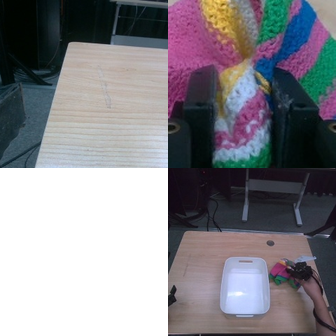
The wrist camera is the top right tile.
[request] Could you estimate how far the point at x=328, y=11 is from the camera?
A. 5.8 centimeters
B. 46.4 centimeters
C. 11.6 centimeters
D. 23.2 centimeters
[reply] D
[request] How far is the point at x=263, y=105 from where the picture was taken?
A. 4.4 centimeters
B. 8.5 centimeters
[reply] B
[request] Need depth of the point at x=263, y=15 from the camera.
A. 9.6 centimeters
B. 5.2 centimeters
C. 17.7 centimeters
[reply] A
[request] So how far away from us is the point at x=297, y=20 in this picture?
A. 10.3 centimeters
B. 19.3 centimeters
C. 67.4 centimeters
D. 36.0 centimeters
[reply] A
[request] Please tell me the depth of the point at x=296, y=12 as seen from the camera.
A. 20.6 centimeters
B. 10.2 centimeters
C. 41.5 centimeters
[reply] B
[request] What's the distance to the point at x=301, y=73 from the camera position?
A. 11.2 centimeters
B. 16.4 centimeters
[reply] A
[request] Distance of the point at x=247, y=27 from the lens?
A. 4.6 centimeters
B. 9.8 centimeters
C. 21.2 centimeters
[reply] B
